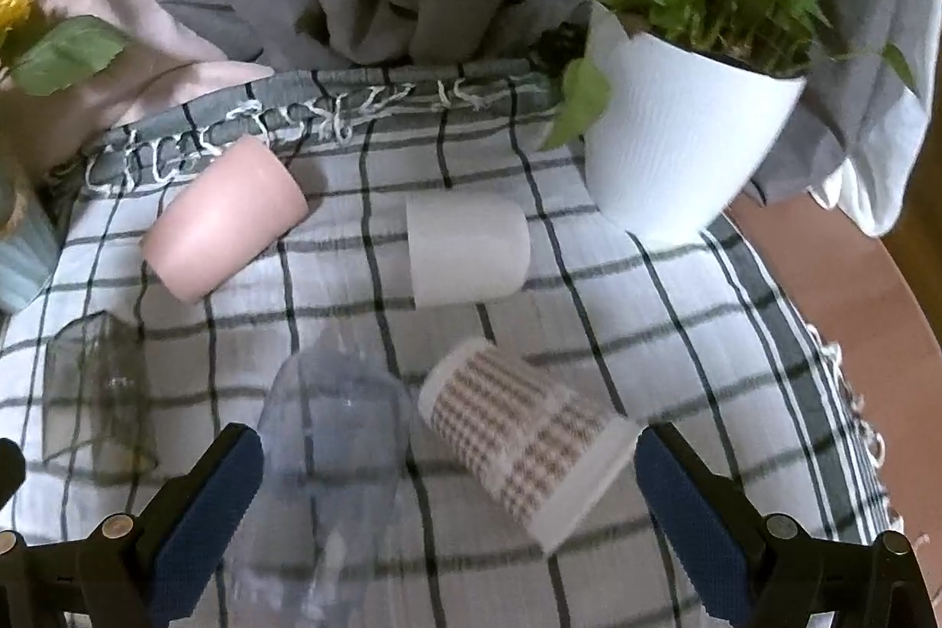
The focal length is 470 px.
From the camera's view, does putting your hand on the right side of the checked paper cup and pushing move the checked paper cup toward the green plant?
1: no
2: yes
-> 1: no
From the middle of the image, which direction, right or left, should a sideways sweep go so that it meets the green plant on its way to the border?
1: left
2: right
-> 2: right
